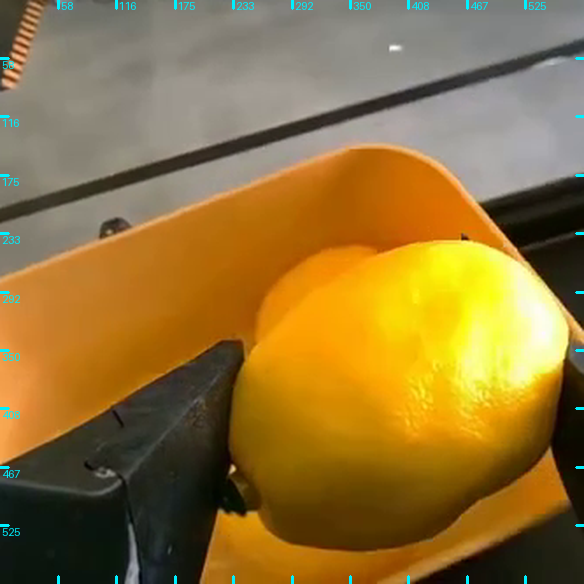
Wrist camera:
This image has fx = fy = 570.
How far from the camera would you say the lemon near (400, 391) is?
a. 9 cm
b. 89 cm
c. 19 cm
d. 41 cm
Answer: a
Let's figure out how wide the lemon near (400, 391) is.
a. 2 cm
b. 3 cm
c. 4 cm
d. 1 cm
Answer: c
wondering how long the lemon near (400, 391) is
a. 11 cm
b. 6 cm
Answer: b
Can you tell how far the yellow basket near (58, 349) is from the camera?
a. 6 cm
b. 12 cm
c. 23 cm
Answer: c
